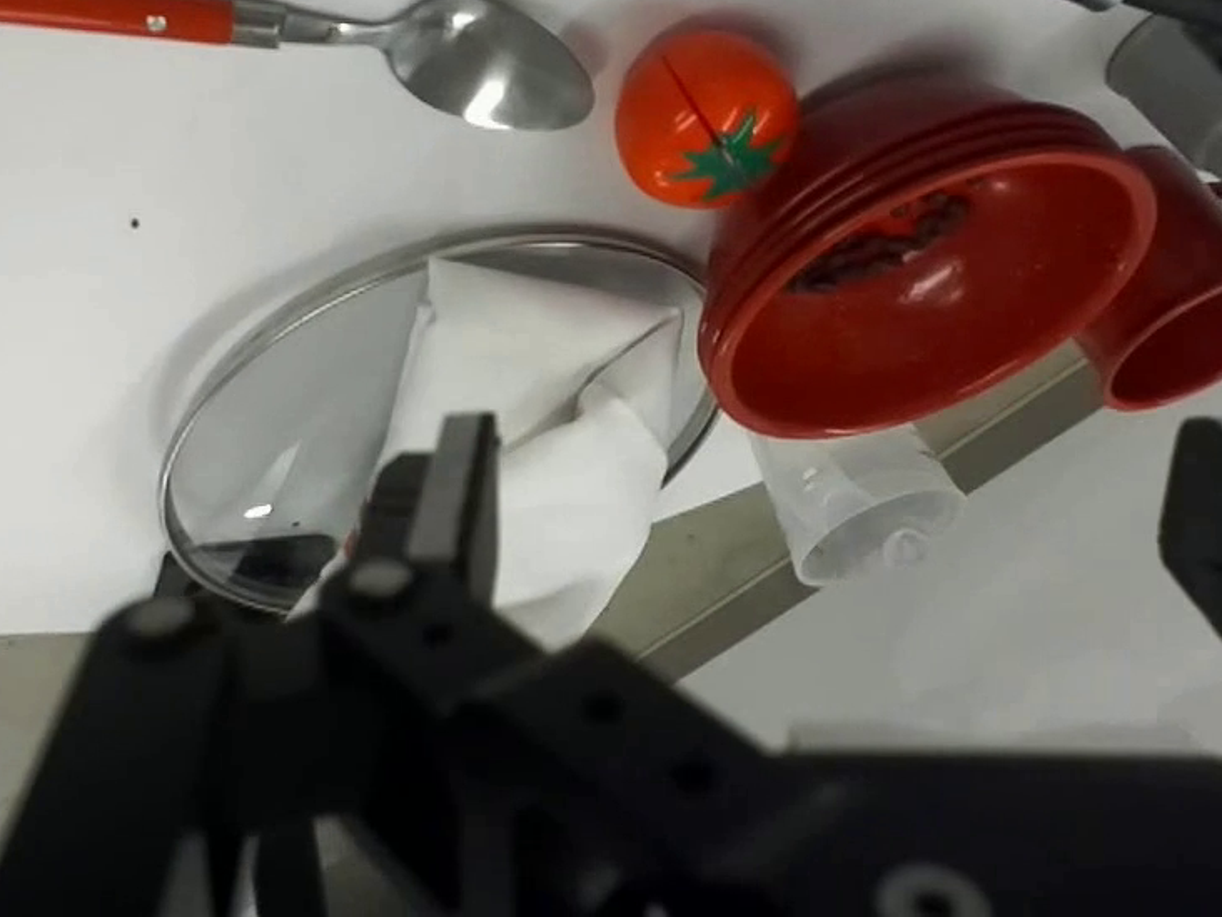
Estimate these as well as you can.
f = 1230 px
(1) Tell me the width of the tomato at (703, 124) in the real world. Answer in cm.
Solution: About 6cm.
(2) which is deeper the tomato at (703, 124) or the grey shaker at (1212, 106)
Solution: The grey shaker is further away.
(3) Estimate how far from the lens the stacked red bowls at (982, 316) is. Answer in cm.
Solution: I'd say 48cm.
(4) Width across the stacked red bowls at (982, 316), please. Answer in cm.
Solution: 15cm or so.
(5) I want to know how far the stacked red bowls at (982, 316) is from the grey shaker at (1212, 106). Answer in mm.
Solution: That's roughly 111mm.
